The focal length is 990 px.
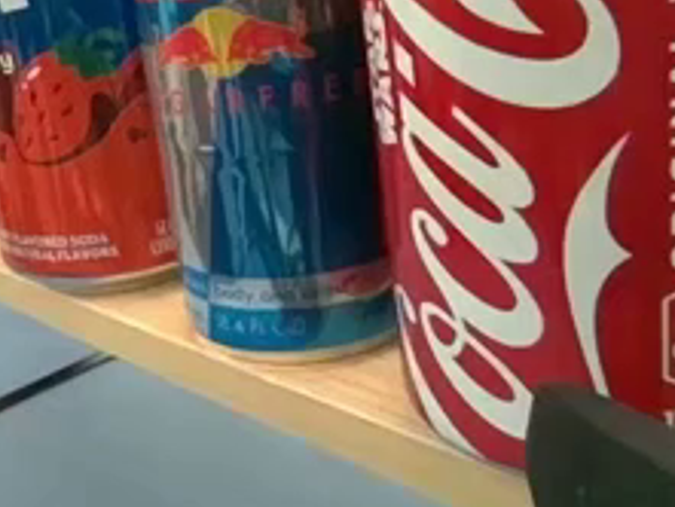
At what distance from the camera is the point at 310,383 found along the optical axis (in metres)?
0.221

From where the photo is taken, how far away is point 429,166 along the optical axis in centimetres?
17.3

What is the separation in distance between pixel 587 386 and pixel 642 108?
45mm

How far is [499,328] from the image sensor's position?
175mm

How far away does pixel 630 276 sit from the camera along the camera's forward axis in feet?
0.536

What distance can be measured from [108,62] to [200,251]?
64mm

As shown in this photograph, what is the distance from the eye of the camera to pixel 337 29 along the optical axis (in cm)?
21.1

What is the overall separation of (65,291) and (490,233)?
6.07 inches

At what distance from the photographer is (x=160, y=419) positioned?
51.9 centimetres

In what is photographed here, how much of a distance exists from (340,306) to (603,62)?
0.304 feet

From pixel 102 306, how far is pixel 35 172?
4.3cm

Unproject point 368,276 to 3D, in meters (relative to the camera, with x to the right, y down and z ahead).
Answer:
(0.005, 0.005, 0.230)

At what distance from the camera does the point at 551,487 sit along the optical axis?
0.107 metres

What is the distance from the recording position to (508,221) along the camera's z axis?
0.548ft

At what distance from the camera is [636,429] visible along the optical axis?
9.9 centimetres

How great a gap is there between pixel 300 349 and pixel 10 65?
0.371ft

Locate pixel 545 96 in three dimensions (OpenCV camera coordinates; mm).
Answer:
(29, -23, 157)

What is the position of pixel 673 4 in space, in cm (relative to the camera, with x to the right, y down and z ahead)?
(4.5, -3.4, 14.9)

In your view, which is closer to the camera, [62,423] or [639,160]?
[639,160]
